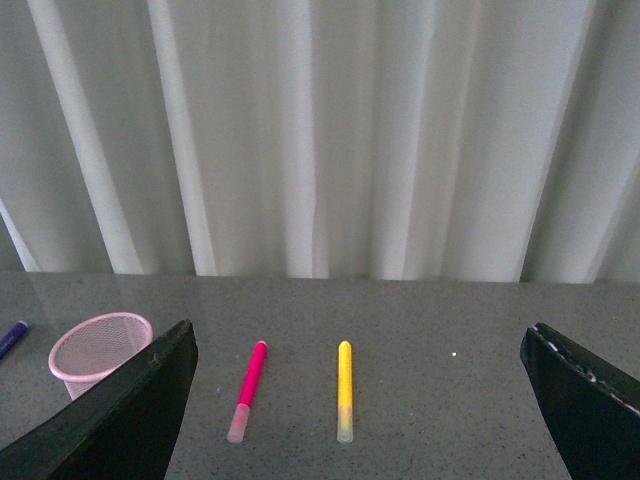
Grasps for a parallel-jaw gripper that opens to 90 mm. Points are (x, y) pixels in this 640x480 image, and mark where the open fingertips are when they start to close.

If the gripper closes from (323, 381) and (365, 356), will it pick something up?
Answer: Yes

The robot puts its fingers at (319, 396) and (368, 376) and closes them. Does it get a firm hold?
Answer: Yes

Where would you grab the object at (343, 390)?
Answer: [[330, 380], [359, 381]]

